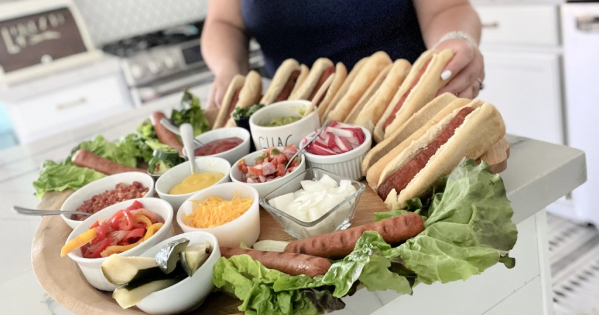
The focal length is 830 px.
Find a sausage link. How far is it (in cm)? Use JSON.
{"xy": [351, 236], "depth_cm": 74.0}
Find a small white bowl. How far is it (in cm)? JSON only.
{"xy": [136, 250], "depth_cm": 76.8}
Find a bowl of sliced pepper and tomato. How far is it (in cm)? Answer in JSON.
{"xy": [118, 236], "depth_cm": 79.9}
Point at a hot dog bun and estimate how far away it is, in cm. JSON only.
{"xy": [445, 156], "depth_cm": 79.0}
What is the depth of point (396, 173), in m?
0.82
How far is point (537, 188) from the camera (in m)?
0.80
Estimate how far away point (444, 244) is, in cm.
71.4
